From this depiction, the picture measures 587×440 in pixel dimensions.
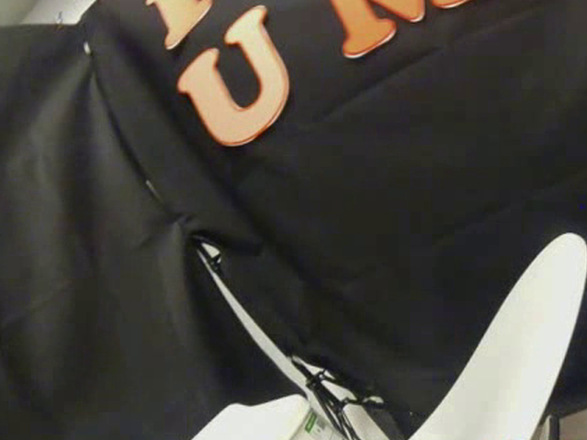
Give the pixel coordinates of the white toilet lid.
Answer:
(502,371)

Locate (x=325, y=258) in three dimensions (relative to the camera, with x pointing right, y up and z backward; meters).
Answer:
(0.089, -0.119, -1.271)

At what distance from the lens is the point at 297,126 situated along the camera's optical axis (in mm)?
1164

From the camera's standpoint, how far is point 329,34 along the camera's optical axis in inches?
40.48

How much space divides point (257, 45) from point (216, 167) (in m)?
0.432

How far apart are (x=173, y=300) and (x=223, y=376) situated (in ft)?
0.904

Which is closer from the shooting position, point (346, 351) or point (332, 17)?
point (332, 17)

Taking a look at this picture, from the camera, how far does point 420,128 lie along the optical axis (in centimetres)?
98.6

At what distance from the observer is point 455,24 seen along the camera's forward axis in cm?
87.2

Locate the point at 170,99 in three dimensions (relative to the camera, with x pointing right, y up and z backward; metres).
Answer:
(-0.436, 0.422, -1.398)

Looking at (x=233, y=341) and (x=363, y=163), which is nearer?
(x=363, y=163)

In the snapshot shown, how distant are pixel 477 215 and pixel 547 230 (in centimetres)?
16.7

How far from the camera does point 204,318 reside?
52.19 inches

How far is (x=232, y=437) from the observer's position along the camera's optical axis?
0.537 metres

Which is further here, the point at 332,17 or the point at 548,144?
the point at 332,17

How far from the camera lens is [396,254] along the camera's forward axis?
113.4cm

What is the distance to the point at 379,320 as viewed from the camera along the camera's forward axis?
1.265m

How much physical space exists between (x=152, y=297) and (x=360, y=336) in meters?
0.651
